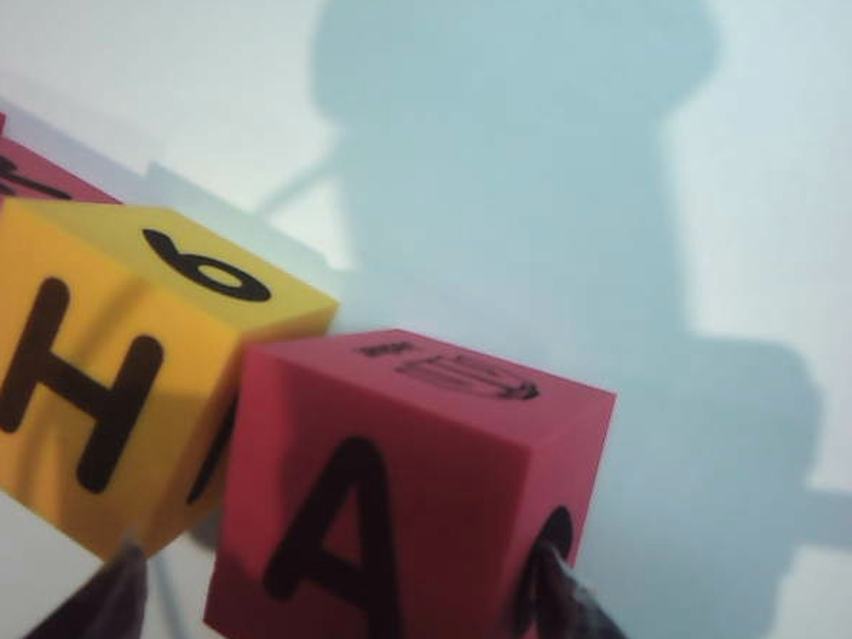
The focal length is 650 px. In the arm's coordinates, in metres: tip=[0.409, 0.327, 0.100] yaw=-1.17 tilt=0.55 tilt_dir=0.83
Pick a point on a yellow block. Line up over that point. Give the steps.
Yellow block: at (91, 396)
Going straight down, the gripper lands at: (342, 555)
Offset right in the image ≈ -0.049 m
Offset up in the image ≈ 0.020 m
Image right, in the arm's axes = (cos(yaw), sin(yaw)) = (cos(-1.17), sin(-1.17)) = (0.390, -0.921)
Image up, in the arm's axes = (-sin(yaw), cos(yaw)) = (0.921, 0.390)
Move = offset right · image right + offset up · image up = -0.049 · (0.390, -0.921) + 0.020 · (0.921, 0.390) = (-0.001, 0.053) m
New position = tip + move = (0.409, 0.327) + (-0.001, 0.053) = (0.408, 0.380) m
Length of the move = √((-0.001)² + 0.053²) = 0.053 m
Lined up before the move (within 0.02 m)? 0.053 ≥ 0.02, so no
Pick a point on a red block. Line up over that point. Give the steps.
Red block: at (392, 510)
Going straight down, the gripper lands at: (342, 555)
Offset right in the image ≈ 0.008 m
Offset up in the image ≈ 0.009 m
Image right, in the arm's axes = (cos(yaw), sin(yaw)) = (cos(-1.17), sin(-1.17)) = (0.390, -0.921)
Image up, in the arm's axes = (-sin(yaw), cos(yaw)) = (0.921, 0.390)
Move = offset right · image right + offset up · image up = 0.008 · (0.390, -0.921) + 0.009 · (0.921, 0.390) = (0.011, -0.004) m
New position = tip + move = (0.409, 0.327) + (0.011, -0.004) = (0.420, 0.323) m
Length of the move = √(0.011² + (-0.004)²) = 0.012 m
Lined up before the move (within 0.02 m)? 0.012 < 0.02, so yes
